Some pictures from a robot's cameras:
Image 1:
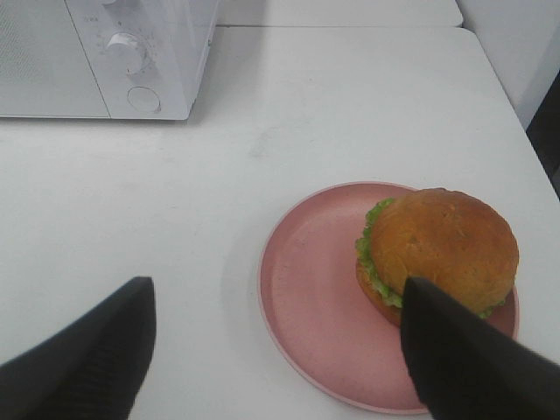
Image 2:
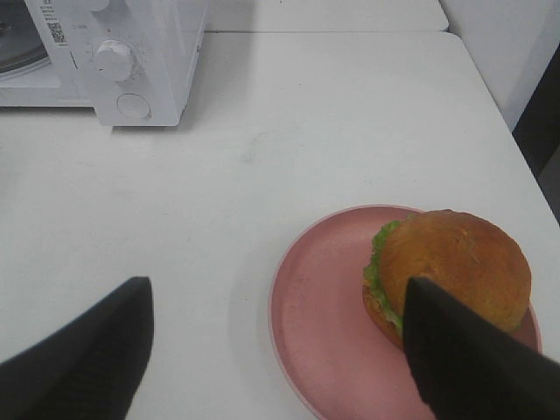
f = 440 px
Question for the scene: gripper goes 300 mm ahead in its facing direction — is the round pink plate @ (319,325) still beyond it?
Nope
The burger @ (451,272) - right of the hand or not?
Yep
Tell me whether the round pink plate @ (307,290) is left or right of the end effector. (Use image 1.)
Right
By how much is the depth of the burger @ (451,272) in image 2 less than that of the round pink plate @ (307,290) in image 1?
103 mm
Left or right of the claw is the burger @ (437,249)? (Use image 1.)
Right
